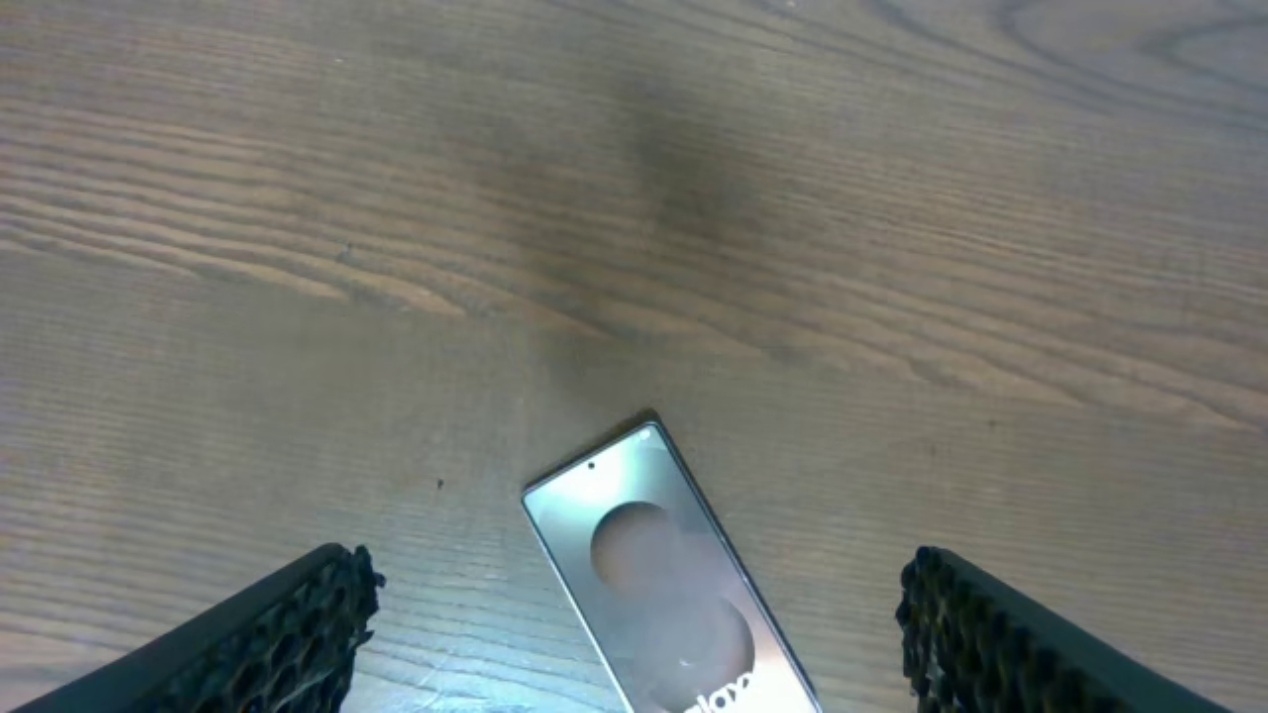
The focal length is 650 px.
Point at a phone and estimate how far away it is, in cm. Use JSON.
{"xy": [698, 656], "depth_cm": 30.9}
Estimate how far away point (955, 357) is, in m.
0.355
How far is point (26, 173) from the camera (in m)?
0.327
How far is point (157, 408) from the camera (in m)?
0.309
